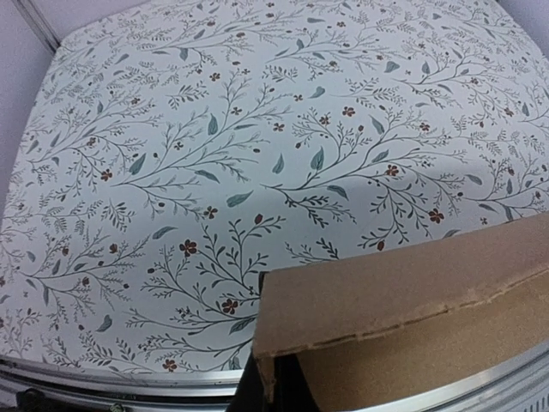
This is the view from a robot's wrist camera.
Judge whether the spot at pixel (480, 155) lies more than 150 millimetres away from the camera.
yes
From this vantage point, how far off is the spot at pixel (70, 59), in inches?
18.6 inches
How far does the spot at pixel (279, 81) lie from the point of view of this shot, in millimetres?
382 millimetres
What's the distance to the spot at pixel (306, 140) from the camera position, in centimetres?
34.4 centimetres
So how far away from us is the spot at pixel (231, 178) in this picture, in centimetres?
33.2 centimetres
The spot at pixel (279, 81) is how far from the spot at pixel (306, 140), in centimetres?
10.5 centimetres
